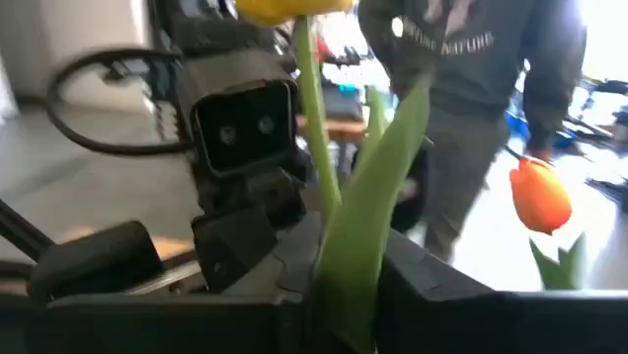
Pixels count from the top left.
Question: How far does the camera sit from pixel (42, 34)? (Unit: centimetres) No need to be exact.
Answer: 340 centimetres.

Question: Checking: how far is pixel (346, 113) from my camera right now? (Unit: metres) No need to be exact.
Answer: 1.51 metres.

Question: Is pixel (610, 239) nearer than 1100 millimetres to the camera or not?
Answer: No.

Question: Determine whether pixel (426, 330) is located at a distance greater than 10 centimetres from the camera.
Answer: No.

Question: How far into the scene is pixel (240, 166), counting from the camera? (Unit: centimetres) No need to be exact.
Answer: 16 centimetres.

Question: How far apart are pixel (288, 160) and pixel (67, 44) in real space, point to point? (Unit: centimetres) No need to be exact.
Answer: 445 centimetres.

